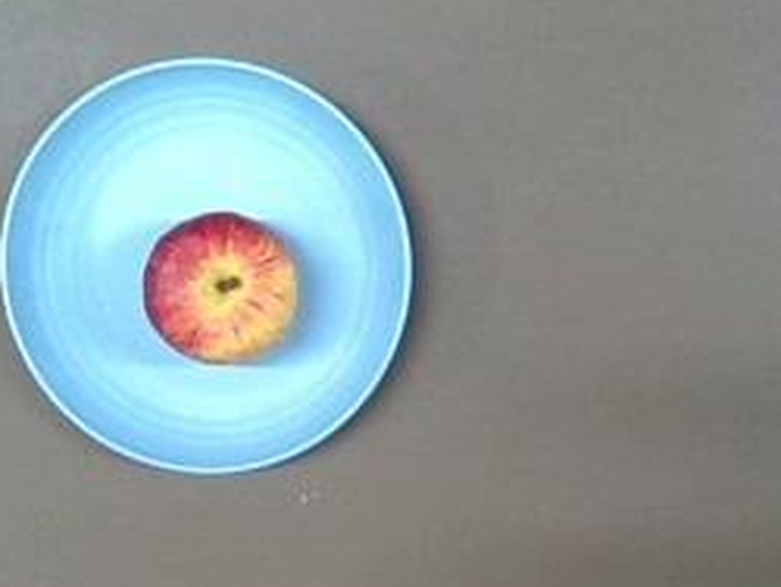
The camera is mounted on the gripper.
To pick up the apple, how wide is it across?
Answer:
0.069 metres.
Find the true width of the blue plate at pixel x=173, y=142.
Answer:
0.199 metres.
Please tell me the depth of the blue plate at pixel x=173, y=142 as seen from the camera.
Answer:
0.592 metres.
